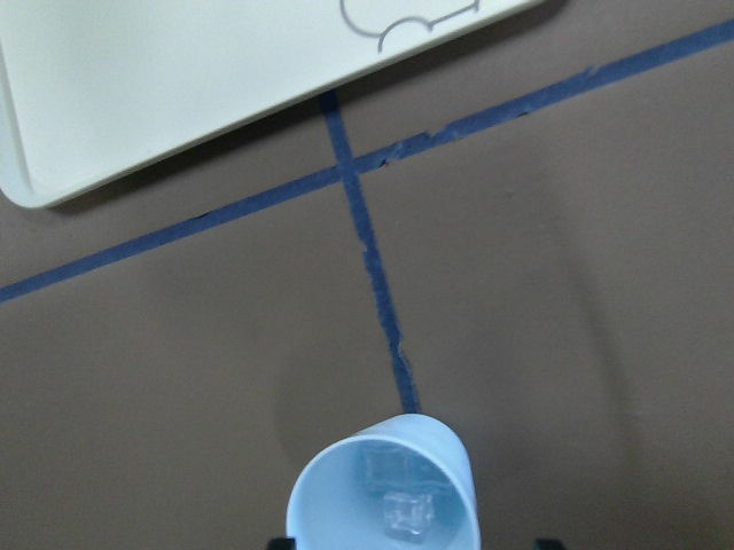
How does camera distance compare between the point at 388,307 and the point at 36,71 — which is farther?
the point at 36,71

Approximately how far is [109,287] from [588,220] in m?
0.287

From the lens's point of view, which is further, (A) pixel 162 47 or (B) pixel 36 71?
(B) pixel 36 71

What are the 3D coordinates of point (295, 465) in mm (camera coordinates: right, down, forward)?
(-42, 110, 303)

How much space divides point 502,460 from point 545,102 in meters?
0.186

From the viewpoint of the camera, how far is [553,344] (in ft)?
0.883

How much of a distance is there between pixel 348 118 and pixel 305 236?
0.233 ft

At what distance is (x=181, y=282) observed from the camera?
0.324 metres

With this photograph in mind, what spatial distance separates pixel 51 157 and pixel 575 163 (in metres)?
0.325

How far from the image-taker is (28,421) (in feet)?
1.152

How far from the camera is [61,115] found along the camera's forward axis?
0.349 metres

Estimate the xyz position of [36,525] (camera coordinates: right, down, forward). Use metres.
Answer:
(-0.219, 0.166, 0.347)

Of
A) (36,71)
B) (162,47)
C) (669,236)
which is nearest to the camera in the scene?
(669,236)

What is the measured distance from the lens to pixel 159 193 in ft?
1.083

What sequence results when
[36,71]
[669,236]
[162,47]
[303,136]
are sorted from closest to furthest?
1. [669,236]
2. [303,136]
3. [162,47]
4. [36,71]

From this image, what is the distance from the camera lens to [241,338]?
1.028 ft

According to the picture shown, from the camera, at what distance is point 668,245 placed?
0.257 meters

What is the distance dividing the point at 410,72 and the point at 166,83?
0.152 metres

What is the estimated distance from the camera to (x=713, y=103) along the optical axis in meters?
0.253

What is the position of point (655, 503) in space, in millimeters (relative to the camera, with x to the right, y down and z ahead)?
(139, 111, 255)

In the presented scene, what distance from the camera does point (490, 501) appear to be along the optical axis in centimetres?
27.5

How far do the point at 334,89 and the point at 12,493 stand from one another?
1.110 ft

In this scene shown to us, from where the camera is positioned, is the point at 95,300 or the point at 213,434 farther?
the point at 95,300
